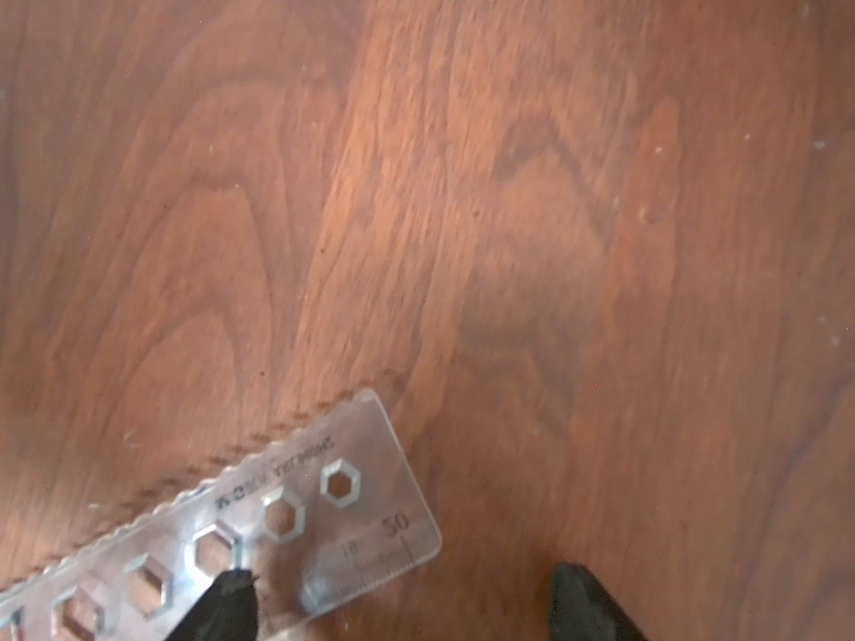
Query: Please give the horizontal and the vertical move that line up the jaws with the ruler at (x=316, y=516). Answer in mm.
Result: 20 millimetres to the left, then 7 millimetres up
Query: How much more forward travel do the fingers need to be level with the ruler at (x=316, y=516)? Answer in mm.
Result: 12 millimetres
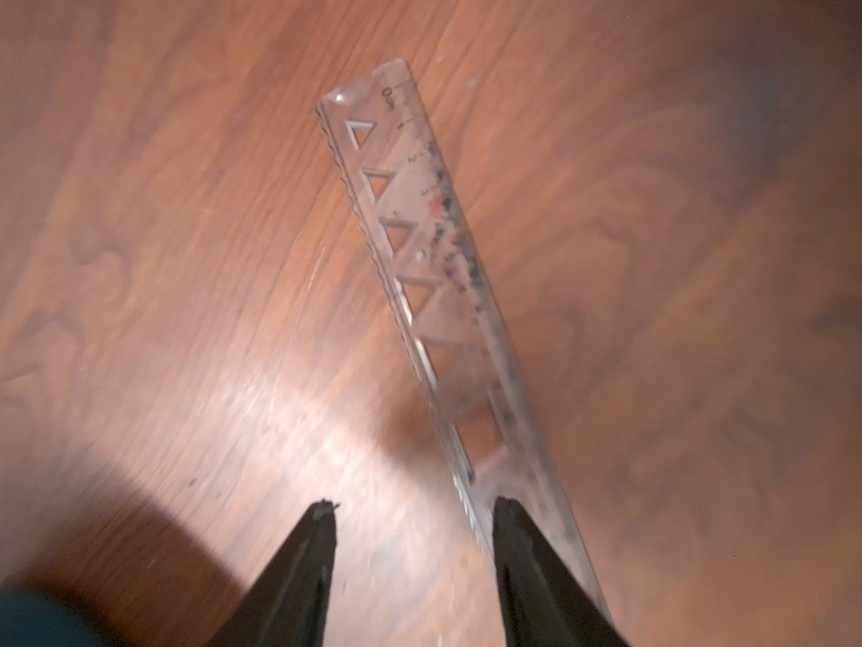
Query: Please give the horizontal and the vertical move that line up the jaws with the ruler at (x=382, y=142). Answer in mm.
Result: 12 millimetres to the left, then 83 millimetres up
Query: How much more forward travel do the fingers need to be level with the ruler at (x=382, y=142)? Answer in mm.
Result: 55 millimetres
